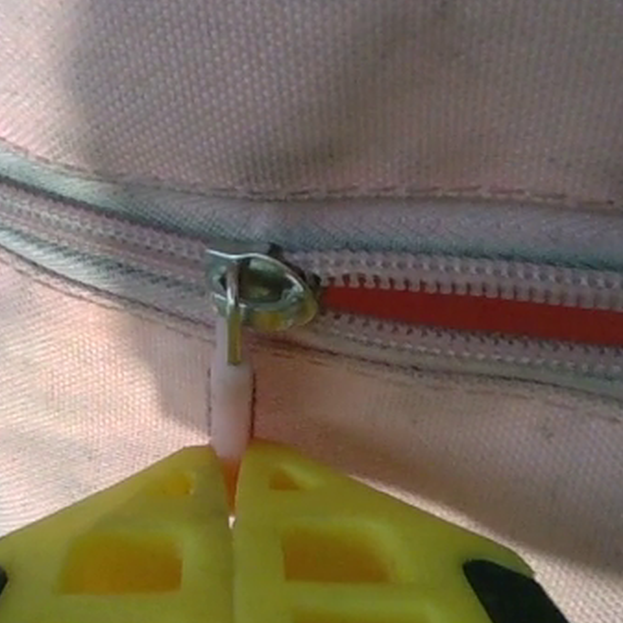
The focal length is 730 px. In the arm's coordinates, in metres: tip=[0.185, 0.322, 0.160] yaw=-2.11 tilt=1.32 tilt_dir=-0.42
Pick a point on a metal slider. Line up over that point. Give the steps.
Metal slider: pixel (261, 291)
Going straight down, the gripper lands at: (228, 488)
Offset right in the image: about 0.017 m
Offset up in the image: about 0.004 m
Image right, in the arm's axes = (cos(yaw), sin(yaw)) = (cos(-2.11), sin(-2.11)) = (-0.513, -0.858)
Image up, in the arm's axes = (-sin(yaw), cos(yaw)) = (0.858, -0.513)
Move = offset right * image right + offset up * image up = 0.017 * (-0.513, -0.858) + 0.004 * (0.858, -0.513) = (-0.005, -0.017) m
Target = tip + move = (0.185, 0.322) + (-0.005, -0.017) = (0.180, 0.305) m
Distance to move = sqrt((-0.005)^2 + (-0.017)^2) = 0.018 m
Already lined up (within 0.02 m)? 0.018 < 0.02, so yes
